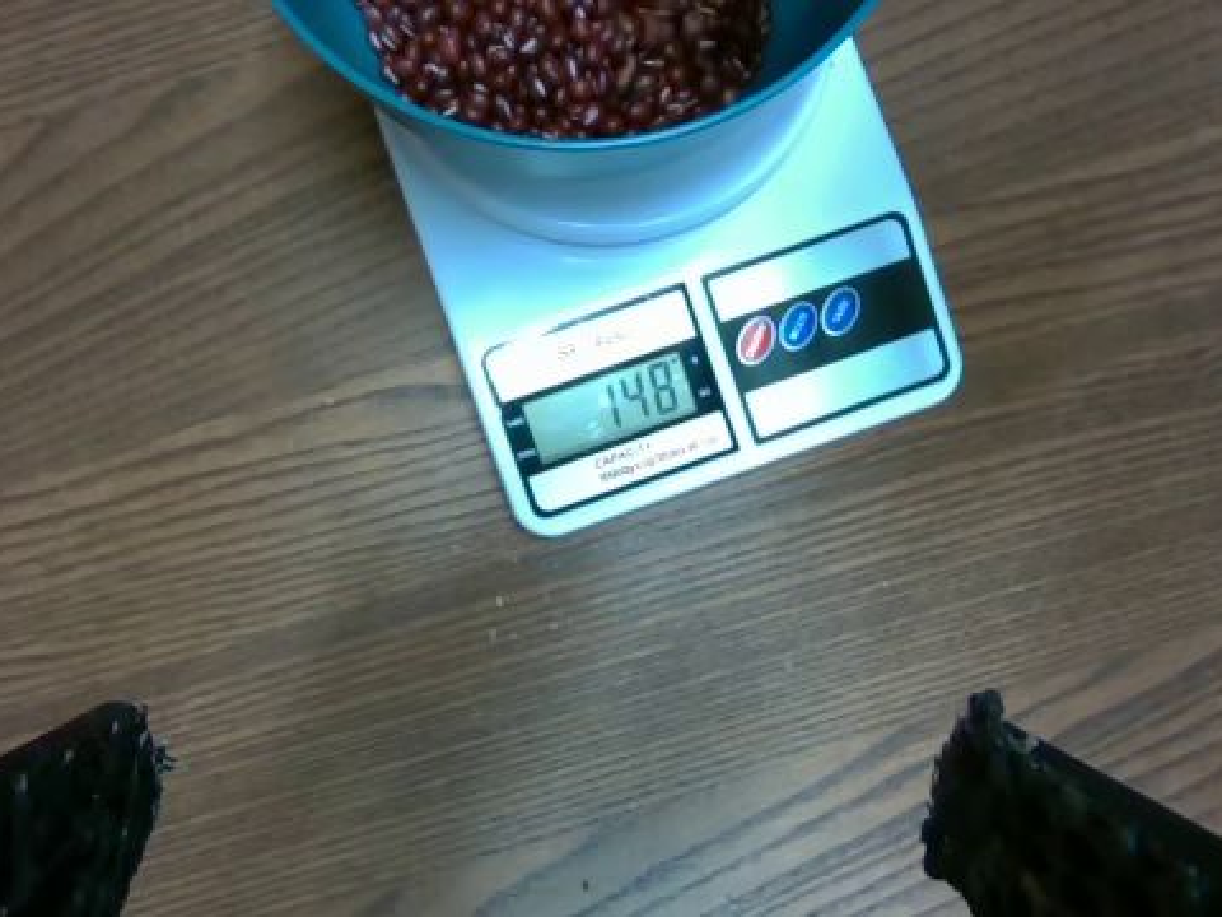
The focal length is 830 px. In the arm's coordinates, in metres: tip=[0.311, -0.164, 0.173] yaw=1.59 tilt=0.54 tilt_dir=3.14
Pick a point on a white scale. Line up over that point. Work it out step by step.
White scale: pixel (813, 281)
Where the gripper would land: (548, 611)
Gap right in the image ≈ 0.082 m
Gap up in the image ≈ 0.105 m
Image right, in the arm's axes = (cos(yaw), sin(yaw)) = (cos(1.59), sin(1.59)) = (-0.019, 1.000)
Image up, in the arm's axes = (-sin(yaw), cos(yaw)) = (-1.000, -0.019)
Move = gap right * image right + gap up * image up = 0.082 * (-0.019, 1.000) + 0.105 * (-1.000, -0.019) = (-0.107, 0.080) m
New position = tip + move = (0.311, -0.164) + (-0.107, 0.080) = (0.204, -0.084) m
Length of the move = sqrt((-0.107)^2 + 0.080^2) = 0.134 m
Lined up before moving (within 0.02 m)? 0.134 >= 0.02, so no
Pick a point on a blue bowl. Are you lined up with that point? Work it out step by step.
Blue bowl: pixel (584, 154)
Where the gripper would land: (548, 611)
Gap right in the image ≈ 0.006 m
Gap up in the image ≈ 0.110 m
Image right, in the arm's axes = (cos(yaw), sin(yaw)) = (cos(1.59), sin(1.59)) = (-0.019, 1.000)
Image up, in the arm's axes = (-sin(yaw), cos(yaw)) = (-1.000, -0.019)
Move = gap right * image right + gap up * image up = 0.006 * (-0.019, 1.000) + 0.110 * (-1.000, -0.019) = (-0.110, 0.004) m
New position = tip + move = (0.311, -0.164) + (-0.110, 0.004) = (0.201, -0.160) m
Length of the move = sqrt((-0.110)^2 + 0.004^2) = 0.110 m
Lined up (within 0.02 m)? 0.110 >= 0.02, so no
